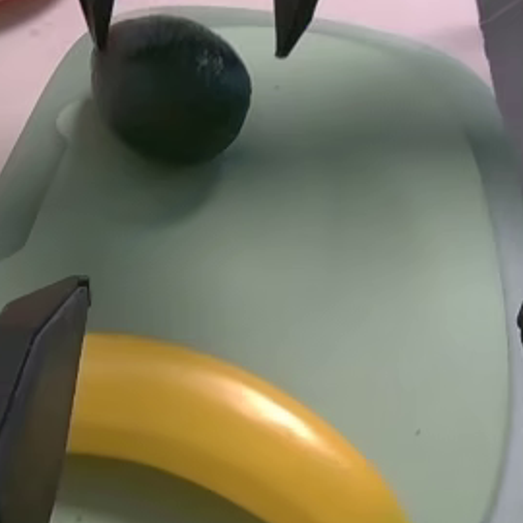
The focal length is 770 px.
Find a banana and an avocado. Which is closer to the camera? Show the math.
Banana: at (167, 407), depth ≈ 19.5 cm
Avocado: at (171, 88), depth ≈ 27.2 cm
Compare the depths: 19.5 < 27.2
Answer: banana
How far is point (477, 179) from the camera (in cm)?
31.3
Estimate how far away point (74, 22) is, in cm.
37.5
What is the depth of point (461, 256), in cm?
28.2
